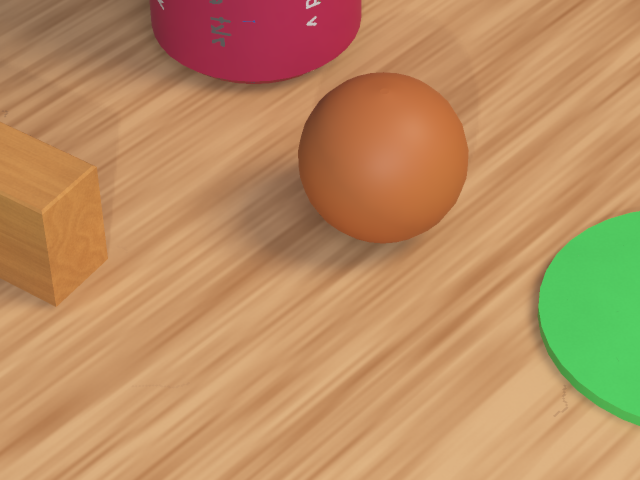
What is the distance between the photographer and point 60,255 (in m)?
0.57

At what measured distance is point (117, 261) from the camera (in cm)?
59.7

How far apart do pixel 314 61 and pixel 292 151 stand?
3.9 centimetres

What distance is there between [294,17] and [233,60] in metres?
0.03

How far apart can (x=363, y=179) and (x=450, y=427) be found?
0.08 m

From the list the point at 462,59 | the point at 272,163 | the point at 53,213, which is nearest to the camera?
the point at 53,213

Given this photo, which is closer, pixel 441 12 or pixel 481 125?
pixel 481 125

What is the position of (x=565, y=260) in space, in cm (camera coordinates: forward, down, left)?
(59.0, 0.7, -7.8)

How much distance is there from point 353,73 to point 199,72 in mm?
56

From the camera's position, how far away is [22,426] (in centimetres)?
54.7

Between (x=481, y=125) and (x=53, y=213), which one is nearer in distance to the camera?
(x=53, y=213)

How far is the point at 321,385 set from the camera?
1.829 feet

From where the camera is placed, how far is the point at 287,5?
63.3 cm

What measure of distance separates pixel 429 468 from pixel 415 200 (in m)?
0.09

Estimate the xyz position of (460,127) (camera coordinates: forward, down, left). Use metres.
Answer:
(0.582, -0.035, -0.044)

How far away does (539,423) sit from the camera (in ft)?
1.79

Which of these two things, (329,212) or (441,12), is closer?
(329,212)

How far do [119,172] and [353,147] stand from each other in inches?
3.95

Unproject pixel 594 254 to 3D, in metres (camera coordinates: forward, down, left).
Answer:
(0.592, 0.005, -0.088)

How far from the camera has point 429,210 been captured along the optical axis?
57.5 cm

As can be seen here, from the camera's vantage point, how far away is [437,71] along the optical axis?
2.187ft

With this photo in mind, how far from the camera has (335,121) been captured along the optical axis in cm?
57.1

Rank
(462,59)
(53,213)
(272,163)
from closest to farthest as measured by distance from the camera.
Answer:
(53,213), (272,163), (462,59)
